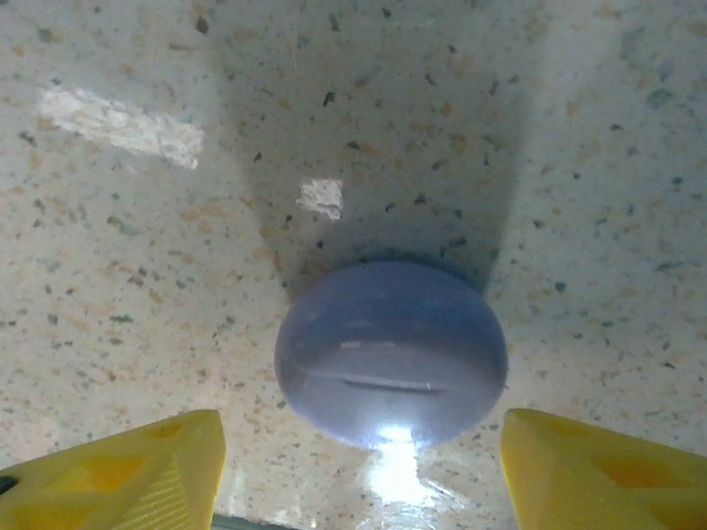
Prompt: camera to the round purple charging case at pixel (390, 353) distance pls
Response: 7.9 centimeters

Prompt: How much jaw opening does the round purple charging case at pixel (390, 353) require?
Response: 4.6 centimeters

